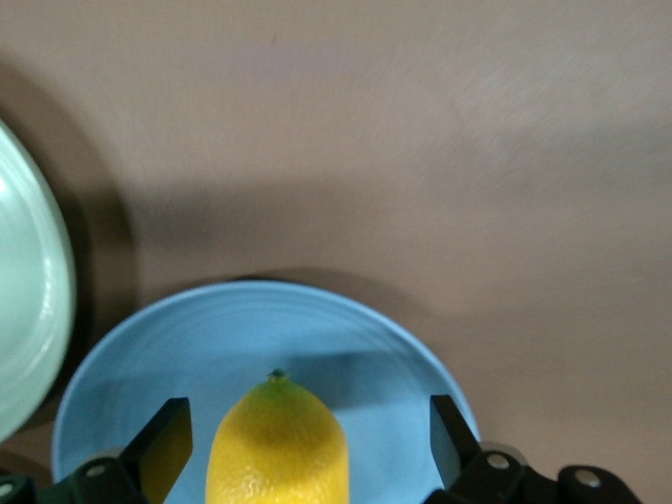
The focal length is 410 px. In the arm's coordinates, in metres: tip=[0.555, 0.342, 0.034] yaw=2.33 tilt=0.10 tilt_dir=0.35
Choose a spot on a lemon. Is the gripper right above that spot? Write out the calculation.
Lemon: at (278, 446)
Where the gripper would land: (317, 364)
Gap right in the image ≈ -0.011 m
Gap up in the image ≈ -0.009 m
Image right, in the arm's axes = (cos(yaw), sin(yaw)) = (cos(2.33), sin(2.33)) = (-0.688, 0.725)
Image up, in the arm's axes = (-sin(yaw), cos(yaw)) = (-0.725, -0.688)
Move = gap right × image right + gap up × image up = -0.011 × (-0.688, 0.725) + (-0.009) × (-0.725, -0.688) = (0.014, -0.002) m
Goal = tip + move = (0.555, 0.342) + (0.014, -0.002) = (0.569, 0.340) m
Distance to move = √(0.014² + (-0.002)²) = 0.014 m
Lined up (within 0.02 m)? 0.014 < 0.02, so yes
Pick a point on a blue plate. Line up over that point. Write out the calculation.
Blue plate: at (210, 336)
Where the gripper would land: (317, 364)
Gap right in the image ≈ -0.050 m
Gap up in the image ≈ 0.016 m
Image right, in the arm's axes = (cos(yaw), sin(yaw)) = (cos(2.33), sin(2.33)) = (-0.688, 0.725)
Image up, in the arm's axes = (-sin(yaw), cos(yaw)) = (-0.725, -0.688)
Move = gap right × image right + gap up × image up = -0.050 × (-0.688, 0.725) + 0.016 × (-0.725, -0.688) = (0.023, -0.047) m
Goal = tip + move = (0.555, 0.342) + (0.023, -0.047) = (0.578, 0.295) m
Distance to move = √(0.023² + (-0.047)²) = 0.052 m
Lined up already (within 0.02 m)? 0.052 ≥ 0.02, so no
